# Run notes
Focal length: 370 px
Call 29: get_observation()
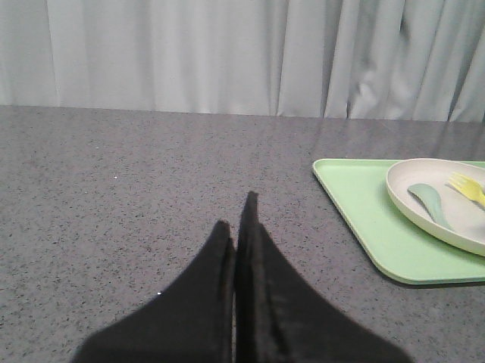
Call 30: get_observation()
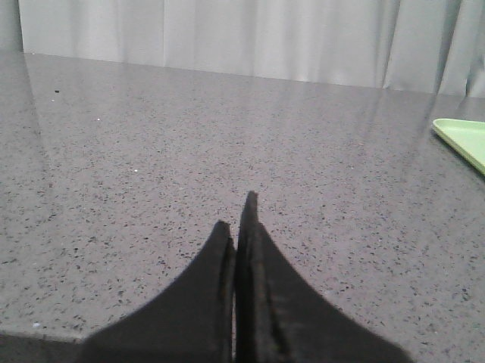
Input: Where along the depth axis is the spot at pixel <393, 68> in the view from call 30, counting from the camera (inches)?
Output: 29.1
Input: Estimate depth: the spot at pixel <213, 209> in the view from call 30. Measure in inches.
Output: 11.3
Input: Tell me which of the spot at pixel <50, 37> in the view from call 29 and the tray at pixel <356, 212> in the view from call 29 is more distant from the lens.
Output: spot at pixel <50, 37> in the view from call 29
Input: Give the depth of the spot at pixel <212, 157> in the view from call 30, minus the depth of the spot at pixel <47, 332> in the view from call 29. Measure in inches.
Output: 3.2
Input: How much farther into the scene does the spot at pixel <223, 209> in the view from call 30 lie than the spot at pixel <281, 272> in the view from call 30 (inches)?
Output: 8.0
